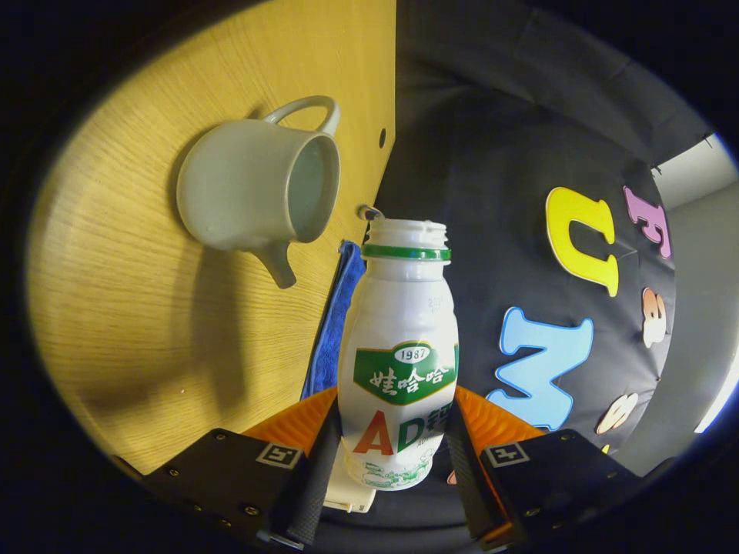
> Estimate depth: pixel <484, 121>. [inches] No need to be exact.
20 in
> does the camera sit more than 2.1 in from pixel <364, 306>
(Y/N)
Y
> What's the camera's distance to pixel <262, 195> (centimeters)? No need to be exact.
7 cm
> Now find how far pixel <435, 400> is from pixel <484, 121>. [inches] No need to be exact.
30 in
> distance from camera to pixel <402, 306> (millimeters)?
83 mm
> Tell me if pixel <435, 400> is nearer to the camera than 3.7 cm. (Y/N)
N
